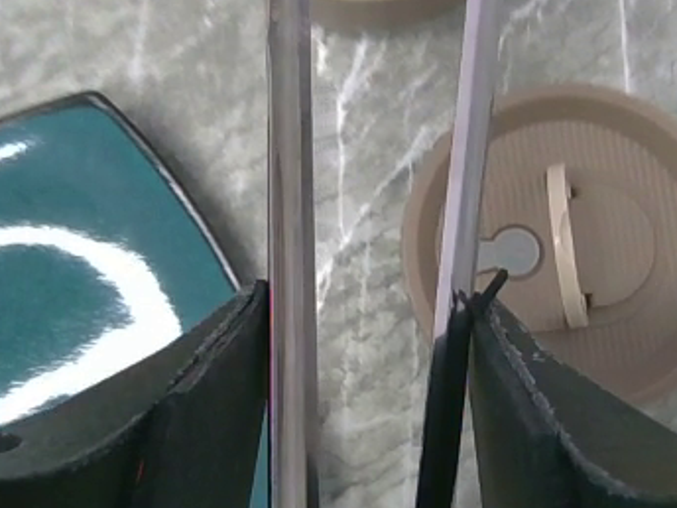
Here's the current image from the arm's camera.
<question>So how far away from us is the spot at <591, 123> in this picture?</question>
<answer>Roughly 26.4 centimeters.</answer>
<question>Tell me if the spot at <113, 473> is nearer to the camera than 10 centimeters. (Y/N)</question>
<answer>Y.</answer>
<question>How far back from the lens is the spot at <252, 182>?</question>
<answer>Roughly 28.5 centimeters.</answer>
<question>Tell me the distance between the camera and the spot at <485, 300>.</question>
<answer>Roughly 13.6 centimeters.</answer>
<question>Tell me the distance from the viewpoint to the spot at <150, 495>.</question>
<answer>Roughly 8.2 centimeters.</answer>
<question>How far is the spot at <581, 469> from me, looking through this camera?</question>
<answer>Roughly 6.6 centimeters.</answer>
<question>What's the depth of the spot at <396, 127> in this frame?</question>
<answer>Roughly 28.3 centimeters.</answer>
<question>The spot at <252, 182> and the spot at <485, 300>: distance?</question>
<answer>Roughly 16.3 centimeters.</answer>
